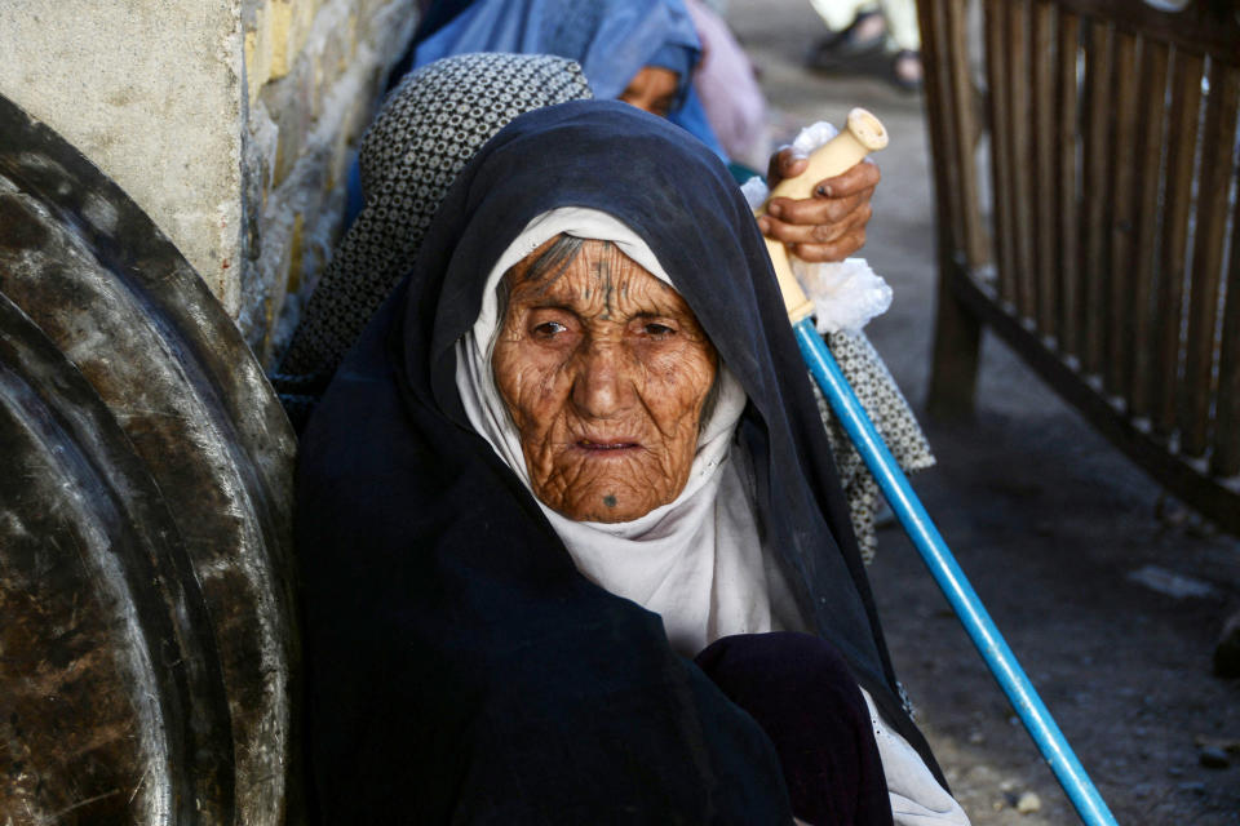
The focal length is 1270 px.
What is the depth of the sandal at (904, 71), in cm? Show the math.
Endpoints: (907, 50), (907, 92)
True size ~ 36.3 cm
Size in the image = 92 - 50 = 42 px
Depth = focal length * true size / size in the image = 1270 * 36.3 / 42 = 1097.6 cm
